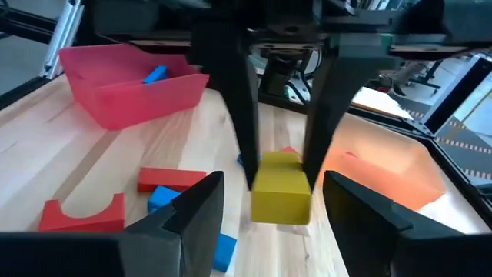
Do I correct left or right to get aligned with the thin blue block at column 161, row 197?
left

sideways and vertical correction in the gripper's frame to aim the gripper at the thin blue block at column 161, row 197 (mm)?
left 104mm, then down 91mm

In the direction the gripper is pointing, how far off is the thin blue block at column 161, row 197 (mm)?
126mm

